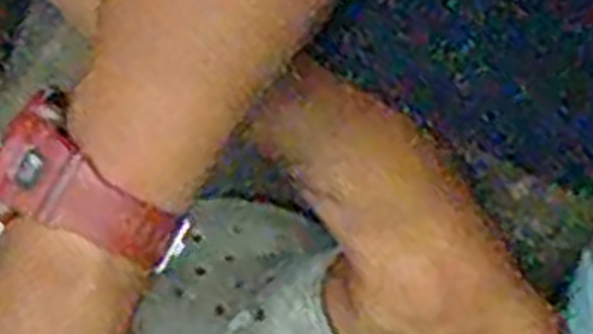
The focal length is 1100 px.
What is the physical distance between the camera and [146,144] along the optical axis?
1.234 feet

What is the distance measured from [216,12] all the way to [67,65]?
462 mm

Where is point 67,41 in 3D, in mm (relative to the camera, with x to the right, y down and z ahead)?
(-167, -92, 795)

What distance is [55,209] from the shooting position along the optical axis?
0.375 metres

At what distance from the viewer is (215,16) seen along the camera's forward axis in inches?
14.49

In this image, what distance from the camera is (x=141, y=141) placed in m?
0.376

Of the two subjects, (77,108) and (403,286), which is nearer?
(77,108)

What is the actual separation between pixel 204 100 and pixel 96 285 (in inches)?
2.96

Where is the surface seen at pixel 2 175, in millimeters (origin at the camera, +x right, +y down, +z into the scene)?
(-103, 3, 377)

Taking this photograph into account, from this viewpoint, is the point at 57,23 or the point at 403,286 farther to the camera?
the point at 57,23

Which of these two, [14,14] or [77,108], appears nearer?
[77,108]

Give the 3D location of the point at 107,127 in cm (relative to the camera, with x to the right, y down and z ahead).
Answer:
(-6.5, -1.4, 37.3)

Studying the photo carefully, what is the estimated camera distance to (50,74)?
2.617ft

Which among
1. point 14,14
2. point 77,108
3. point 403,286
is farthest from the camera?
point 14,14

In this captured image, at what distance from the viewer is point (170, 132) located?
37.8 centimetres

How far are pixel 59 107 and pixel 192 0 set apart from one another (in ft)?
0.205

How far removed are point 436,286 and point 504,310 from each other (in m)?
0.046

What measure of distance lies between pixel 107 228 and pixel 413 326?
0.270 m

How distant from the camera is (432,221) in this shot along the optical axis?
1.858 feet

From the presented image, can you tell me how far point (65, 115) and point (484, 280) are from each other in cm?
29.2

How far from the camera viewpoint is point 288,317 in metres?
0.650

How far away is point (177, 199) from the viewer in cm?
38.4

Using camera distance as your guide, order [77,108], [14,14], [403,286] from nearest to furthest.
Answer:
[77,108]
[403,286]
[14,14]
